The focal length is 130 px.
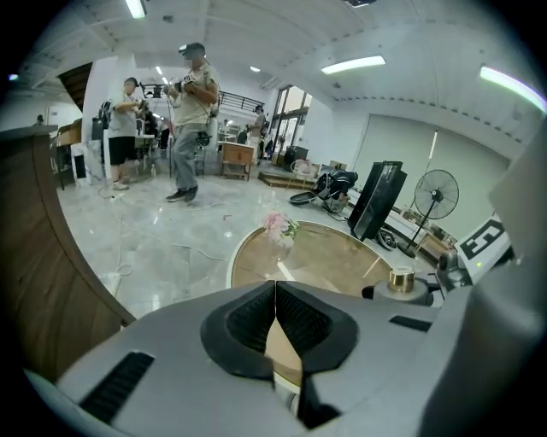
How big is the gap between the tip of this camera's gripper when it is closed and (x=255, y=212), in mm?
1431

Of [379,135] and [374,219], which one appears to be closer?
[374,219]

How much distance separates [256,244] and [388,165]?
1.662m

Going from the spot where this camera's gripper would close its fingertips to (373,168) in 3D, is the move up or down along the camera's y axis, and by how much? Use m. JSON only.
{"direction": "up", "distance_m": 0.751}

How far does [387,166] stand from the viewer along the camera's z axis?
1.113 m

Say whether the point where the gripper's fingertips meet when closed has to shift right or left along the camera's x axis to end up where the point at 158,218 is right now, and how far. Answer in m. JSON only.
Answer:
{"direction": "left", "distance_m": 1.066}

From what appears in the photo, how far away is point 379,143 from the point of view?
2341mm

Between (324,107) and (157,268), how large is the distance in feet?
16.995

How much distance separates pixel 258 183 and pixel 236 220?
164.8cm

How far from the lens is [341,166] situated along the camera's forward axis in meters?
3.081

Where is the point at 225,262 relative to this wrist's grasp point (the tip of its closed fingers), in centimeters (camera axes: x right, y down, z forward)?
(-32.0, 23.8, 67.4)

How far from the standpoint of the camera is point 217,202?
151.8 cm

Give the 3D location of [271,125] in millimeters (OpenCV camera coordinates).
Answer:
(-98, -4887, 5962)

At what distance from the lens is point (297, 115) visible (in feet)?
14.758

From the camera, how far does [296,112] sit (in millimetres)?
4510

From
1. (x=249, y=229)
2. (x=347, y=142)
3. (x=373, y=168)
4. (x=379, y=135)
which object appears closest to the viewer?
(x=249, y=229)

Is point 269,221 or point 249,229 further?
point 249,229

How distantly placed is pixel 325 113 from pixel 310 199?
3.395m

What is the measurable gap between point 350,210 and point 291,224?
112.24 inches

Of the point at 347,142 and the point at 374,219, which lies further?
the point at 347,142

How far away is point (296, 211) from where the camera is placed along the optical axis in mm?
1863

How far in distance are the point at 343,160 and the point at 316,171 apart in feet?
2.825

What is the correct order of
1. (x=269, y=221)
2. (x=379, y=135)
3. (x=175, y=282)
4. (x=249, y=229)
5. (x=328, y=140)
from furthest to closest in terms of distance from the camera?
(x=328, y=140), (x=379, y=135), (x=249, y=229), (x=175, y=282), (x=269, y=221)

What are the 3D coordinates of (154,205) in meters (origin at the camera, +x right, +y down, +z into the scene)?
(-1.312, -0.139, 1.117)

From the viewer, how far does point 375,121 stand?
225.0cm

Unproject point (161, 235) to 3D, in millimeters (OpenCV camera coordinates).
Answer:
(-862, 140, 800)

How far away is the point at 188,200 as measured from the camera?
4.356 ft
